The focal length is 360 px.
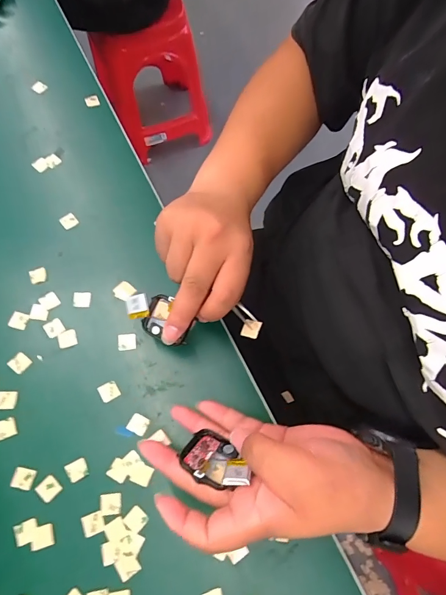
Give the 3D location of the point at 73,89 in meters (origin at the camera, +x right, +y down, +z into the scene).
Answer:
(-0.189, -0.263, 0.456)

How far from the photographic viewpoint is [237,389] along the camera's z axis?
0.334m

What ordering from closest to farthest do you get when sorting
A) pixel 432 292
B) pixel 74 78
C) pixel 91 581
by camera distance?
1. pixel 432 292
2. pixel 91 581
3. pixel 74 78

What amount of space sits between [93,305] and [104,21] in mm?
933

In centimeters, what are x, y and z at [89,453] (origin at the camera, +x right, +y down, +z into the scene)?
(-11.6, 13.5, 30.9)

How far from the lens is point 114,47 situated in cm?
99.1

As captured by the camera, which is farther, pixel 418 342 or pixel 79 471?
pixel 79 471

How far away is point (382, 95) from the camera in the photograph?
0.267 m

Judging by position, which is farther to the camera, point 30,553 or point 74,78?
point 74,78

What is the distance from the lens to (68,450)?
0.309m

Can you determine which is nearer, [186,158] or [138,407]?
[138,407]

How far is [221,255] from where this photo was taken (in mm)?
284

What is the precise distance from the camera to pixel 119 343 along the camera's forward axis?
34.6 centimetres

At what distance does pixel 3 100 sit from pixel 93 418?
1.324 feet

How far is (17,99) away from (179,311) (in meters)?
0.370

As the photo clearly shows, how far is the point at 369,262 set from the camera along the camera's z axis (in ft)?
1.038

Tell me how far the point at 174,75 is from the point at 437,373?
4.817 ft

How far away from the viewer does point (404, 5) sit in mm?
250

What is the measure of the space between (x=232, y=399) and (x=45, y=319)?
0.650 ft

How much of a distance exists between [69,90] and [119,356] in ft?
1.158

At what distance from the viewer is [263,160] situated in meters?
0.365

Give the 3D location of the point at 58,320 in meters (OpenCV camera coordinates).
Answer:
(-0.162, 0.022, 0.351)

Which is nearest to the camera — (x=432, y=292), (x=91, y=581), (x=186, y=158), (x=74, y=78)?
(x=432, y=292)
